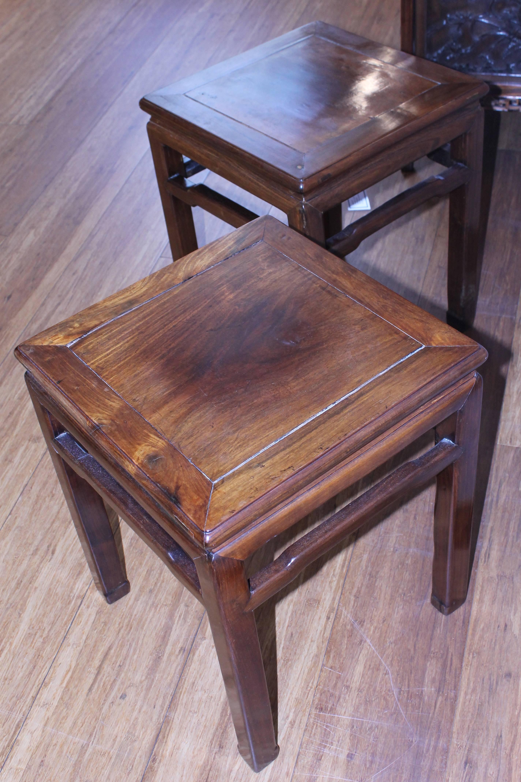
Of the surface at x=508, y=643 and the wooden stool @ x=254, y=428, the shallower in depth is the wooden stool @ x=254, y=428.
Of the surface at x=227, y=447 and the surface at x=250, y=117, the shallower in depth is the surface at x=227, y=447.
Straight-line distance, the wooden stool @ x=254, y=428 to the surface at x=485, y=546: 0.6 metres.
